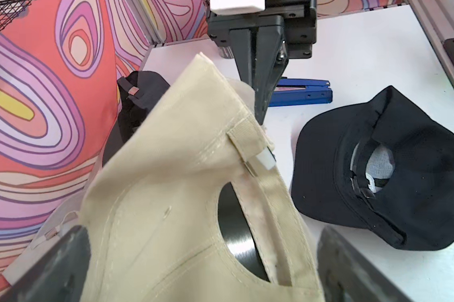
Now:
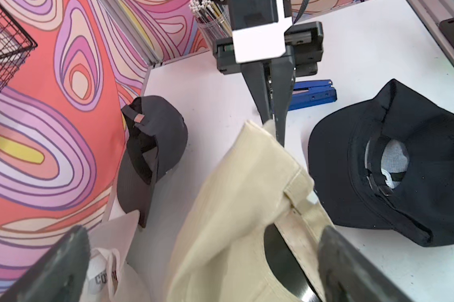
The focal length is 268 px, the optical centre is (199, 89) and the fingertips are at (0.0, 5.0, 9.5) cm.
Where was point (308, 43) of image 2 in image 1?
[301, 17]
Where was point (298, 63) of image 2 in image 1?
[290, 41]
